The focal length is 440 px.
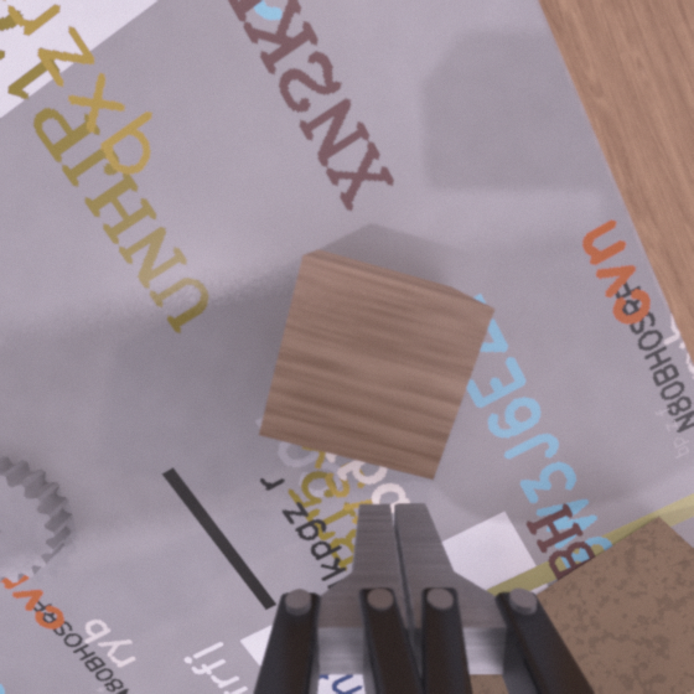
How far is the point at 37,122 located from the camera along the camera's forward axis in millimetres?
115

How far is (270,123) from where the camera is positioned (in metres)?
0.114

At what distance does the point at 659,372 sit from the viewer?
0.129 m

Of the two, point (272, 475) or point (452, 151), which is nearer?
point (452, 151)

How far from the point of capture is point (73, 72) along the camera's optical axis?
0.112 m

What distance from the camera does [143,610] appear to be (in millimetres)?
152

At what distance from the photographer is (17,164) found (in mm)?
117

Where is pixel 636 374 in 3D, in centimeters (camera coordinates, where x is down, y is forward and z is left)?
(0.8, 12.9, -8.5)

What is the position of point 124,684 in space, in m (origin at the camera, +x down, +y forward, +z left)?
(0.122, 0.160, 0.081)

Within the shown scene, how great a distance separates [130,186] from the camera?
4.65 inches

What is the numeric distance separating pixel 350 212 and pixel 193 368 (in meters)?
0.064

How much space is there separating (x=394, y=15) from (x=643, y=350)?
11.2 centimetres

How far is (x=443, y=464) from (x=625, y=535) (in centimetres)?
6.5

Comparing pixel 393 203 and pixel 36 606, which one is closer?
pixel 393 203

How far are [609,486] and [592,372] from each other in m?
0.039

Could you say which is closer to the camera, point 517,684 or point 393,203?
point 517,684

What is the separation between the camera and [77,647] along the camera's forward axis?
0.156 metres

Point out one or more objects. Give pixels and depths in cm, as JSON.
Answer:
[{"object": "gear", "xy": [29, 519], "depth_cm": 13.3}, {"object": "block", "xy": [373, 363], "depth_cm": 8.9}]
